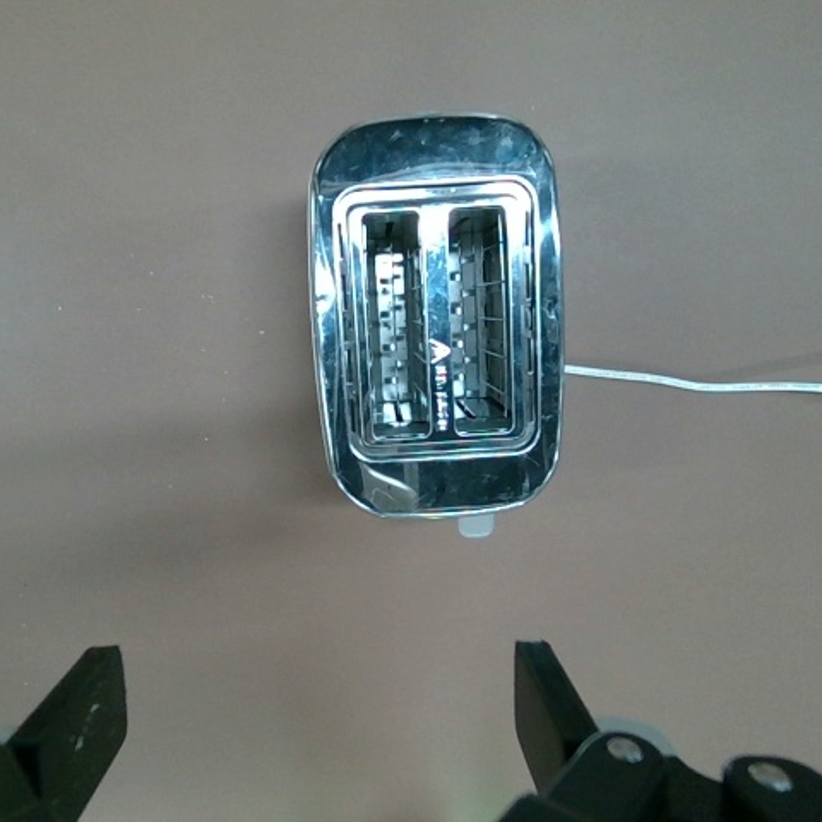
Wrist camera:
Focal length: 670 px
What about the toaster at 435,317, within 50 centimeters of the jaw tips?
yes
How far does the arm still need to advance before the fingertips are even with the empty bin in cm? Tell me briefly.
I can't find the empty bin in this picture.
